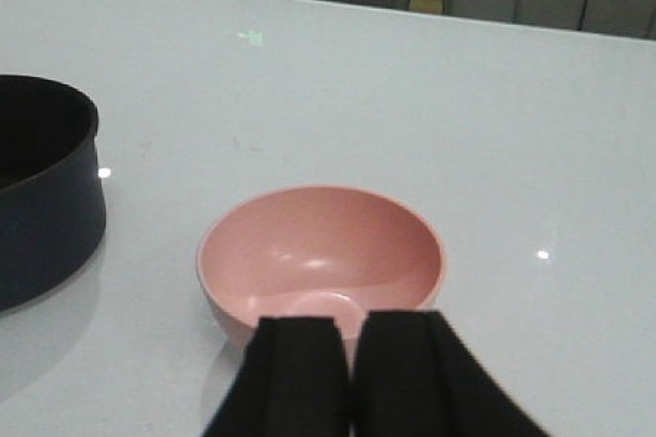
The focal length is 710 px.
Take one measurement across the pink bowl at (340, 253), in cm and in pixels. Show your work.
True size ≈ 13.1 cm
Edges: (197, 262), (444, 275)
Size in pixels = √((444 − 197)² + (275 − 262)²) = 247 px
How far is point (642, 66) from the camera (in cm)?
76.7
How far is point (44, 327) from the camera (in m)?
0.418
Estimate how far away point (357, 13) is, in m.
0.894
